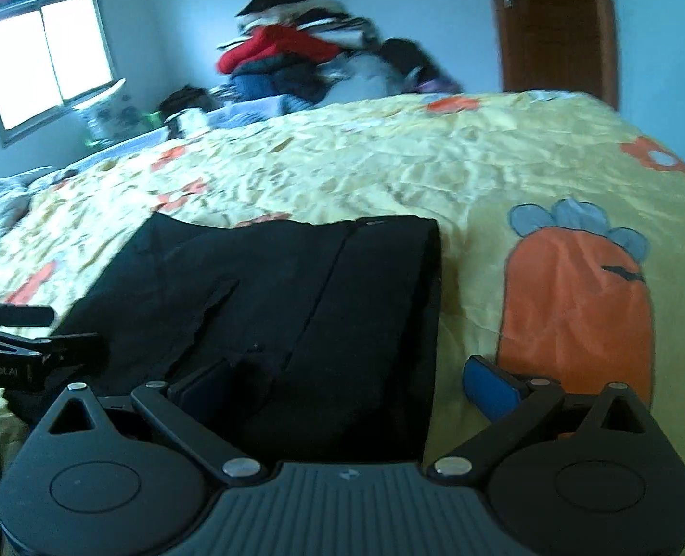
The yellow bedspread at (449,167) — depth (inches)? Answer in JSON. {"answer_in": 12.6}
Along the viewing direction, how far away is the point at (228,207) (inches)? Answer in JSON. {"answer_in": 14.1}
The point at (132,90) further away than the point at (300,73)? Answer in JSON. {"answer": true}
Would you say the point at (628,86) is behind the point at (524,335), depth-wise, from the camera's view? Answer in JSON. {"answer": true}
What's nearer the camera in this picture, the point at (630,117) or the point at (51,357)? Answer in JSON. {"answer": "point at (51,357)"}
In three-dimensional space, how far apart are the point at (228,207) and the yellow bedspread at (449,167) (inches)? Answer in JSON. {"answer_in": 8.9}
